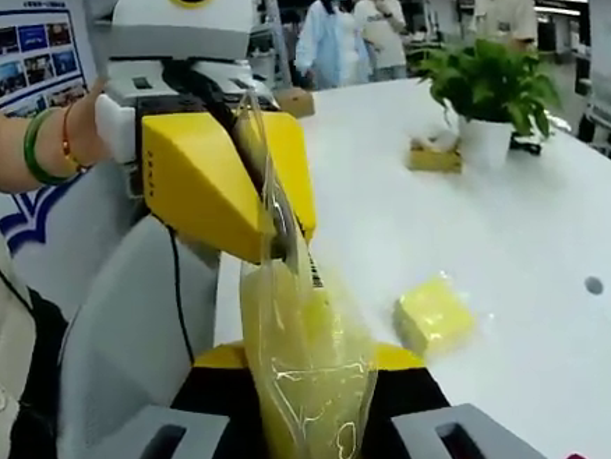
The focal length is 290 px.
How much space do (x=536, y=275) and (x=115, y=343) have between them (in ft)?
2.007

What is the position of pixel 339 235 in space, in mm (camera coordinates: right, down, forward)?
(63, 10, 545)

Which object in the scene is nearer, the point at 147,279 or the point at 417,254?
the point at 147,279

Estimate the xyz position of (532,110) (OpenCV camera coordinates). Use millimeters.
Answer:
(527, -266, 493)

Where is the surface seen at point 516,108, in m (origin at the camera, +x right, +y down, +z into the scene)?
(0.459, -0.255, 0.478)

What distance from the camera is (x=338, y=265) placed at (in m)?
0.482

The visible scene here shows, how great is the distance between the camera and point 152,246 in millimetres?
413

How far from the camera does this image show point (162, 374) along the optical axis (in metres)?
0.335

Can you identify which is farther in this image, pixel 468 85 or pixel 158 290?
pixel 468 85

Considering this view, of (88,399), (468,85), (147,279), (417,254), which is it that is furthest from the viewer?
(468,85)

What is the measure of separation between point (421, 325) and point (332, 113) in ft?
3.556

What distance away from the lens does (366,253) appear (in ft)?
1.619

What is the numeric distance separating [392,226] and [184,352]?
0.417 meters

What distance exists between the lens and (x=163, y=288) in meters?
0.406

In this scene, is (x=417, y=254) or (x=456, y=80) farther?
(x=456, y=80)

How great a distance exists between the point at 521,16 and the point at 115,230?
294.2 cm

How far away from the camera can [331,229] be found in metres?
0.561

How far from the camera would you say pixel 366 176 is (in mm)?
704

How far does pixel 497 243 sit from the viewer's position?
17.35 inches

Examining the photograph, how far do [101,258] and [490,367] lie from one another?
214.6 centimetres

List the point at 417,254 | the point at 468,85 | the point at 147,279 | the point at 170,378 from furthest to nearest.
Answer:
the point at 468,85 > the point at 417,254 > the point at 147,279 > the point at 170,378

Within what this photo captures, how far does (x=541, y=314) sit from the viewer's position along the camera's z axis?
1.013 ft

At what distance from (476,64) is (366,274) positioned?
0.508 m
